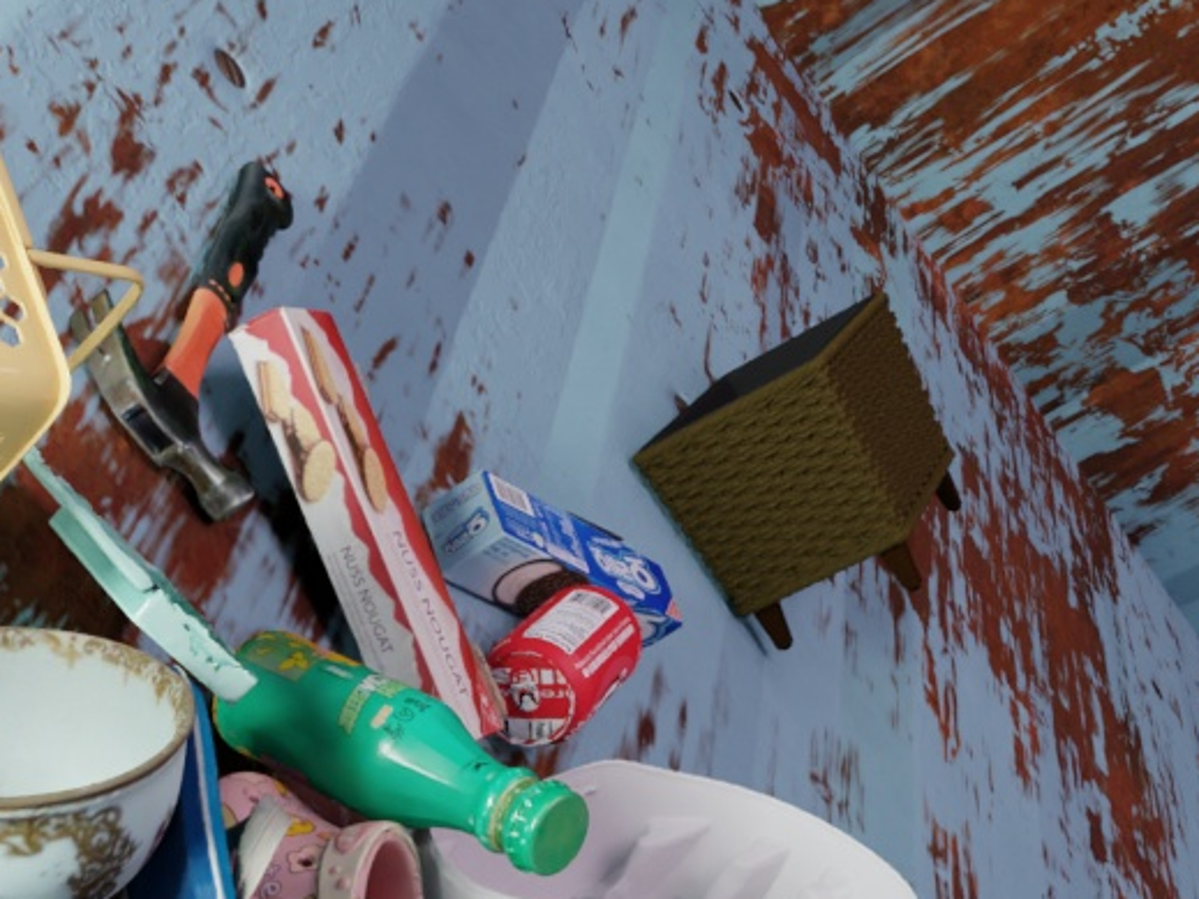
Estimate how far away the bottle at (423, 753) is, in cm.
103.5
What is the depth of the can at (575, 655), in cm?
135.9
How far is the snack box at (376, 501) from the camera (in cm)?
123.8
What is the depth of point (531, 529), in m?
1.41
